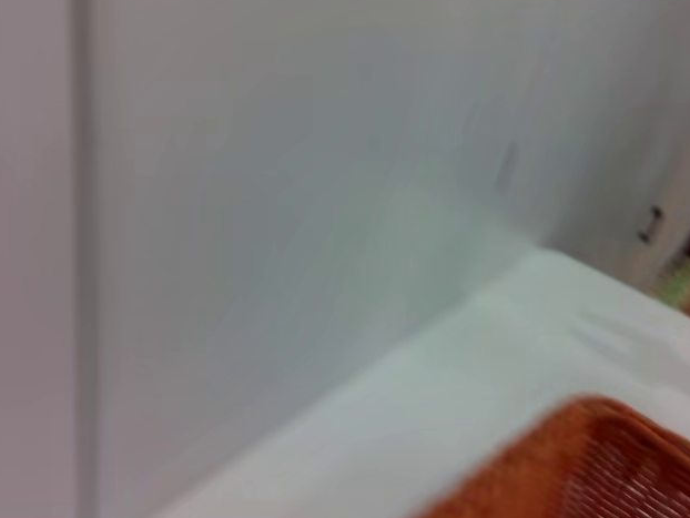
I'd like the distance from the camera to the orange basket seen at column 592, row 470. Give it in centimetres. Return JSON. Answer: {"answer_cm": 38.2}
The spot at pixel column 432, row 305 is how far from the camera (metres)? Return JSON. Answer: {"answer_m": 0.553}
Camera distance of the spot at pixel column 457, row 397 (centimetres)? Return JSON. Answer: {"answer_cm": 51.7}
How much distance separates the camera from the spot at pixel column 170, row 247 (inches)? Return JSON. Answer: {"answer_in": 11.0}
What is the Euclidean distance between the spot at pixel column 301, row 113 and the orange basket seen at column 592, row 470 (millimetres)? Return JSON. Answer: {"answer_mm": 255}
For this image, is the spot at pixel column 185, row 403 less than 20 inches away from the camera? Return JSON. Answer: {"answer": true}
